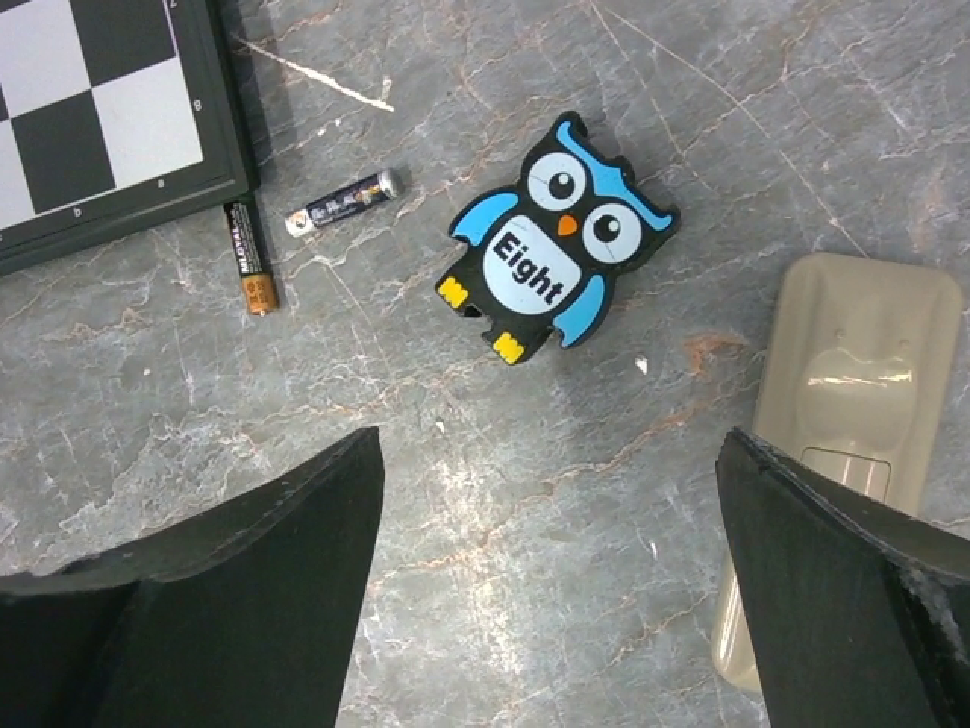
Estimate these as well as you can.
The z-distance from the camera to the thin beige battery cover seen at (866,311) is 8 inches.
I need to move sideways to line up with the thin beige battery cover, and the move is 4 inches right.
